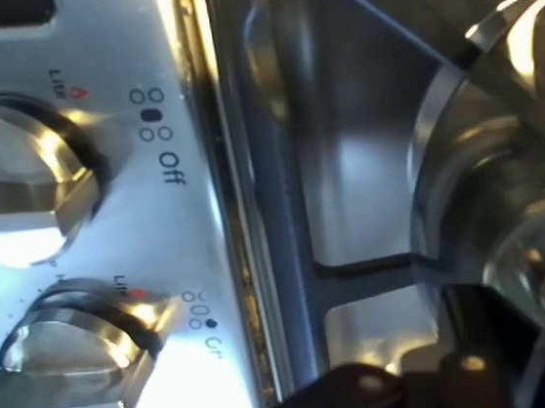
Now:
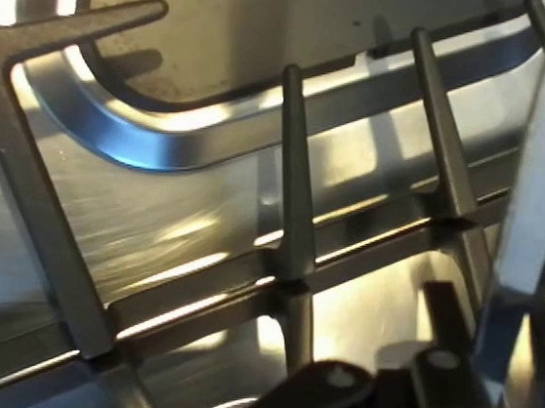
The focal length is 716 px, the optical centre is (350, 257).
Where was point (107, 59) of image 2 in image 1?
out of view
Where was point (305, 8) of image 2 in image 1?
out of view
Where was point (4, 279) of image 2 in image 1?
out of view
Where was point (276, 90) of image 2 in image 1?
out of view
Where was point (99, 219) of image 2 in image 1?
out of view
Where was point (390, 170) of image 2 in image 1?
out of view
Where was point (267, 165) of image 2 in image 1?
out of view
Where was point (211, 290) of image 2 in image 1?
out of view
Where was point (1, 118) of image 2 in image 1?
out of view
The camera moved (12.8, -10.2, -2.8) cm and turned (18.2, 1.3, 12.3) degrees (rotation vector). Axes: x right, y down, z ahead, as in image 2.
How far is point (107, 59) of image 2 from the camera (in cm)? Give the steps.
Match in image 1: out of view, so can't triangulate
Depth by eye ≈ 27.8 cm
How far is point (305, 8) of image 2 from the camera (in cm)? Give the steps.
Match in image 1: out of view, so can't triangulate
Depth by eye ≈ 29.8 cm
